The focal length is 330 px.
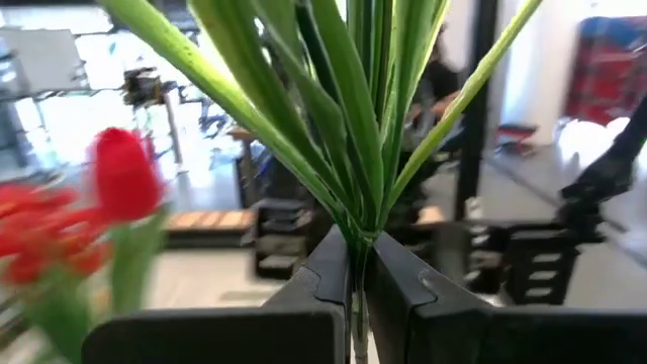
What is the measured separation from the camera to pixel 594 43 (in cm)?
376.5

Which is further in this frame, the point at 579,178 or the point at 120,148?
the point at 579,178

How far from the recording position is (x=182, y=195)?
10.867 ft

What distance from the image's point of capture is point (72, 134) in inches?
153.88

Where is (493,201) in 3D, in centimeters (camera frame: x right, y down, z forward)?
(145.0, 14.2, 282.5)

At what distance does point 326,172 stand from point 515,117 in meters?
5.002

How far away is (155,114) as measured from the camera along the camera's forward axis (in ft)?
12.804

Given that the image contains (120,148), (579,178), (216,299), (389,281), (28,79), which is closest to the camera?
(389,281)

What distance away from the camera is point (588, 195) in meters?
0.626

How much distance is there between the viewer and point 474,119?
57.5 cm

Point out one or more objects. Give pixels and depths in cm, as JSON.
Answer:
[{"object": "green stems", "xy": [353, 132], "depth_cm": 8.3}]

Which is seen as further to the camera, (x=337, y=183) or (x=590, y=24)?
(x=590, y=24)

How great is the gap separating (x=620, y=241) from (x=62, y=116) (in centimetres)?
553.3

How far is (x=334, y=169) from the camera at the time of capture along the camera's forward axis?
86mm

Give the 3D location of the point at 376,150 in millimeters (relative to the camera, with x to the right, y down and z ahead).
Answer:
(13, -9, 86)

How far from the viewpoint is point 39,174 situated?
3.673m

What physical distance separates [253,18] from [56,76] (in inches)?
190.69

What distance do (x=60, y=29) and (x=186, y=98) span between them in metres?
1.465
